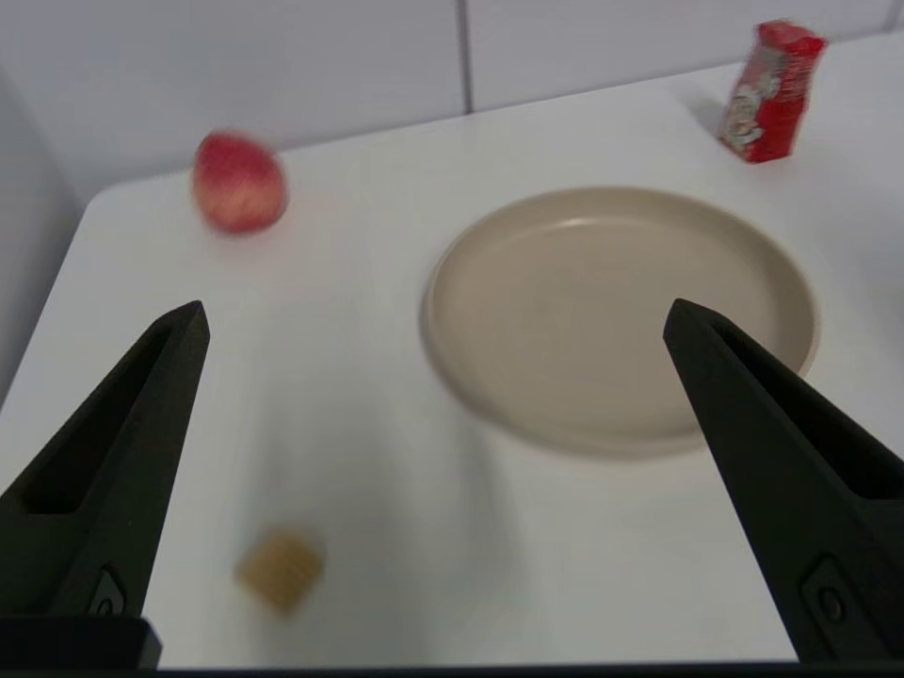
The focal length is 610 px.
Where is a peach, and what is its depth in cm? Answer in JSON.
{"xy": [241, 194], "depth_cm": 46.1}
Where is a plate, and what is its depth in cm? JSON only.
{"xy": [563, 274], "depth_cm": 40.1}
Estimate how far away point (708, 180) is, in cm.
45.7
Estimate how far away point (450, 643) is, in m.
0.262
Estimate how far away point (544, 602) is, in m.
0.268
